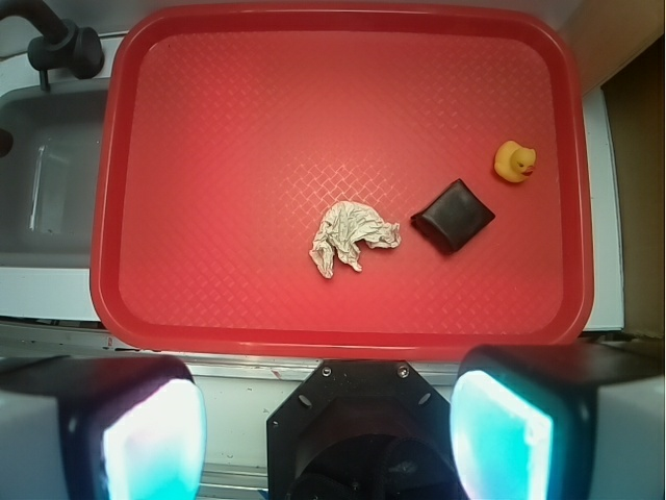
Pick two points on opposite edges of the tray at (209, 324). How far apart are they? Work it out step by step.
Real size: about 46.7 cm
Opposite edges: (98, 172), (589, 189)
Size in pixels = sqrt((589 - 98)^2 + (189 - 172)^2) = 491 px
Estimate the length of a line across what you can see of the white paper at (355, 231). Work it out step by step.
Real size: about 7.2 cm
Opposite edges: (314, 261), (379, 215)
Size in pixels = sqrt((379 - 314)^2 + (261 - 215)^2) = 80 px
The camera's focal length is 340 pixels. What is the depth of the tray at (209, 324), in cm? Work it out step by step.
Depth = focal length * real size / size in pixels = 340 * 46.7 / 491 = 32.3 cm
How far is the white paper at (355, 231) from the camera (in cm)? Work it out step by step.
Depth = focal length * real size / size in pixels = 340 * 7.2 / 80 = 30.6 cm
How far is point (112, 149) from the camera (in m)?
0.33
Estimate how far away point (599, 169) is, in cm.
32.9
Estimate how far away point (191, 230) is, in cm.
32.6
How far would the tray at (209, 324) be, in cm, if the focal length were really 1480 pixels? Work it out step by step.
Depth = focal length * real size / size in pixels = 1480 * 46.7 / 491 = 140.8 cm
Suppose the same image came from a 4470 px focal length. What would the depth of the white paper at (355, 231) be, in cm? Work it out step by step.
Depth = focal length * real size / size in pixels = 4470 * 7.2 / 80 = 402.3 cm
